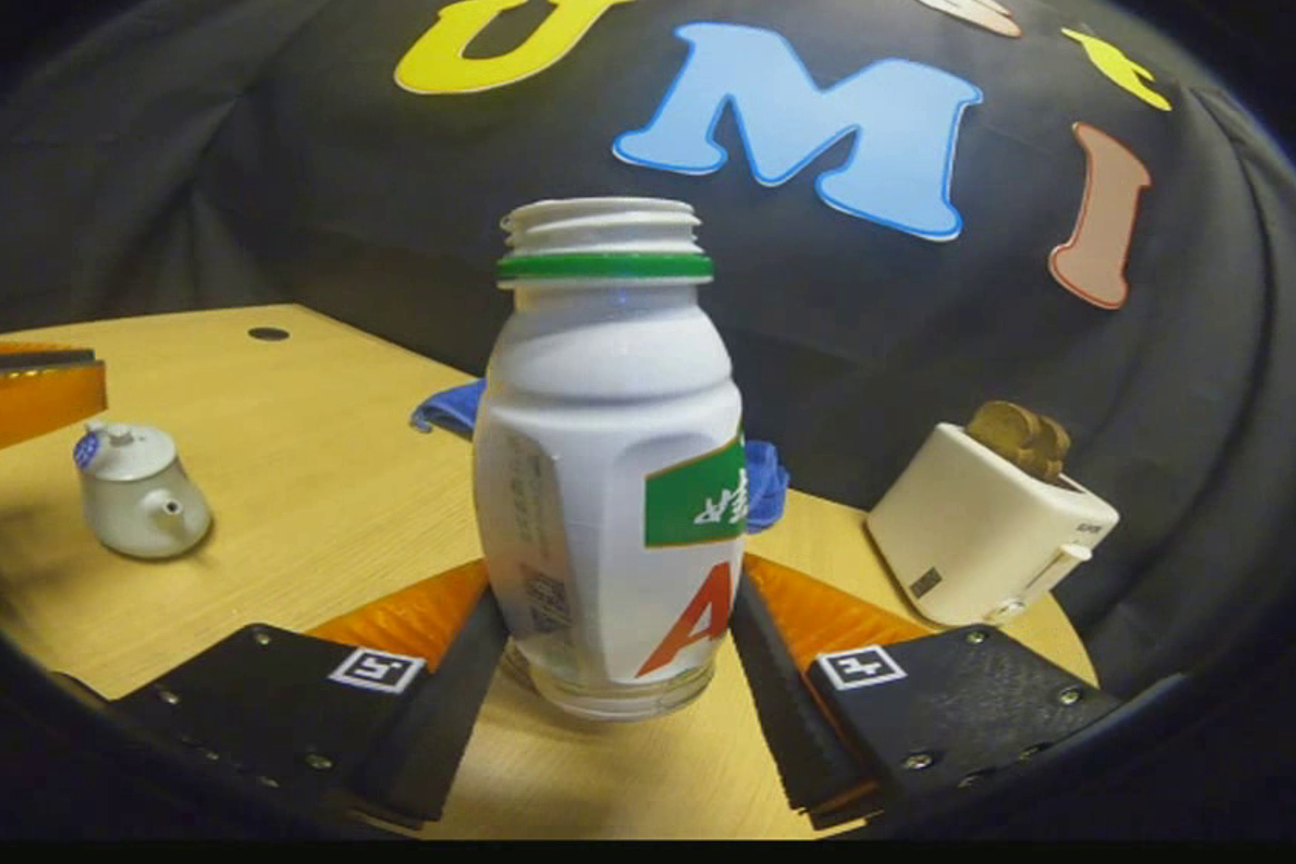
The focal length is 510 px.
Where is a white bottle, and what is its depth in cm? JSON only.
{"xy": [609, 418], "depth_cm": 8.3}
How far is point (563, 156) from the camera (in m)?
0.490
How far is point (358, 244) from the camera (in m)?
0.621
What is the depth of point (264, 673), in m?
0.062
